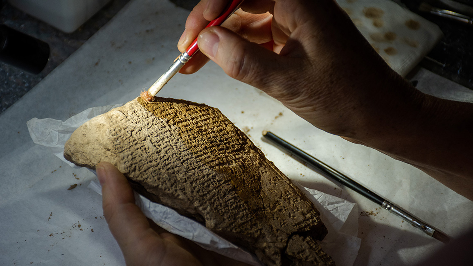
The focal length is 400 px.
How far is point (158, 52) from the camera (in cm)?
35.4
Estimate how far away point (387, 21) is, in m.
0.361
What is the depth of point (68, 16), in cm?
33.6
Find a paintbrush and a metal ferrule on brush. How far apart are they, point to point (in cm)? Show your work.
Paintbrush: pixel (356, 186), depth ~ 28.5 cm
Metal ferrule on brush: pixel (408, 217), depth ~ 27.2 cm
Offset across the image ~ 3.8 cm
Depth offset = 28.5 - 27.2 = 1.3 cm
Distance = sqrt(offset across the image**2 + depth offset**2) = sqrt(3.8**2 + 1.3**2) = 4.0 cm
